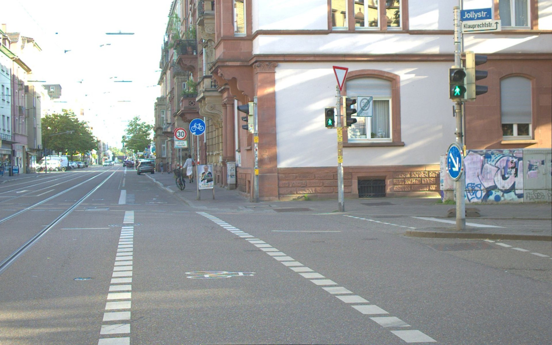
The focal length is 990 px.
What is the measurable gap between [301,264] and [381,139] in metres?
20.4

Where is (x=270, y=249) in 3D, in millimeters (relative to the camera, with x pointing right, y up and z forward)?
(-57, -1285, 15747)

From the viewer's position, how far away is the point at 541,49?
112 feet

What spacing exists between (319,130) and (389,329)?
24709 mm

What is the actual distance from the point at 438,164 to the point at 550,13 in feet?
21.4

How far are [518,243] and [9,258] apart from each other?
8.32 metres

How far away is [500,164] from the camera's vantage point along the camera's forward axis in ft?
96.6

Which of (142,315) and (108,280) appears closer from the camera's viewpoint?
(142,315)

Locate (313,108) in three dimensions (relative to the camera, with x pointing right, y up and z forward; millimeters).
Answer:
(1316, 2025, 33136)

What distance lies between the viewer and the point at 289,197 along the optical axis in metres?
32.9

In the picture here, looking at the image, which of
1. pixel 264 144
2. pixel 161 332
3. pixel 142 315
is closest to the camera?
pixel 161 332

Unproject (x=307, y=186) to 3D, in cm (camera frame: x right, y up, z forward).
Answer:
(111, -59, 3304)

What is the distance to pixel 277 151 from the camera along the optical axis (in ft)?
108

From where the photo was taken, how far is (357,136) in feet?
111

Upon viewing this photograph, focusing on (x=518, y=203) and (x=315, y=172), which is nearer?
(x=518, y=203)

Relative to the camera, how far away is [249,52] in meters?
34.4

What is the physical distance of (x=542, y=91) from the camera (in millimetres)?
34141

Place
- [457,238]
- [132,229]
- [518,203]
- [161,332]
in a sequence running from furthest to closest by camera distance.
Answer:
1. [518,203]
2. [132,229]
3. [457,238]
4. [161,332]

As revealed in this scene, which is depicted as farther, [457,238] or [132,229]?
[132,229]

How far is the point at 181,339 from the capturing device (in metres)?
8.04

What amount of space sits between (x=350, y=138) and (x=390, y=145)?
226 inches

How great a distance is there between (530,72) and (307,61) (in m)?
7.82

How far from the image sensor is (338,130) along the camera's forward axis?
1310 inches
